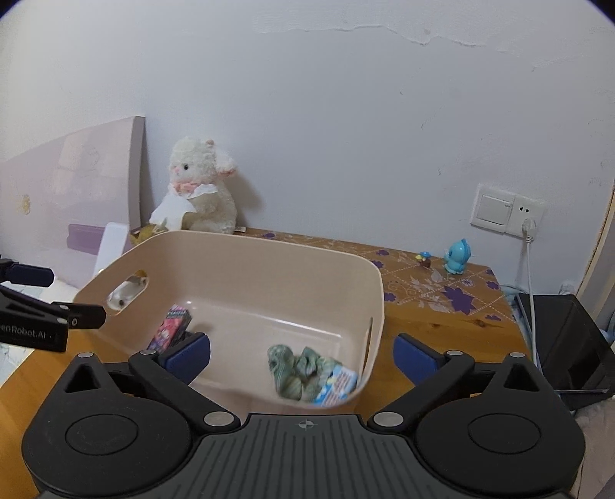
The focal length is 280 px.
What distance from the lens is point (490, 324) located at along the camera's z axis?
1.306ft

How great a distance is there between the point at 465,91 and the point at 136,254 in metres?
0.610

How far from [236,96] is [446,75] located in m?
0.423

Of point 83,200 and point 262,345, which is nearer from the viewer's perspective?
point 262,345

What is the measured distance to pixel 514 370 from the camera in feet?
0.240

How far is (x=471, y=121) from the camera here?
429 mm

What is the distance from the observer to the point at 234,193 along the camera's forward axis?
63.2 cm

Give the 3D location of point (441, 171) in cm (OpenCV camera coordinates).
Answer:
(26.3, -19.5, 49.8)

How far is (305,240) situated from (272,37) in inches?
17.69

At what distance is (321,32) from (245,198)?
404mm

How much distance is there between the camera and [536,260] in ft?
1.698

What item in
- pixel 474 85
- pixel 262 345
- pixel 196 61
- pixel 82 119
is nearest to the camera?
pixel 262 345

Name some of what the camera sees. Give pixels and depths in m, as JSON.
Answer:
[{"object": "desk", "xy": [431, 311], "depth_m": 0.427}]

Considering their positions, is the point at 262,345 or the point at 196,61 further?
the point at 196,61

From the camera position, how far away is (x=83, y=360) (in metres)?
0.071

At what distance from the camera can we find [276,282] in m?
0.364

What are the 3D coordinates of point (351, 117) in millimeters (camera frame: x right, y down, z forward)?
(84, -293, 490)

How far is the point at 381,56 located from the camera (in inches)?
16.20
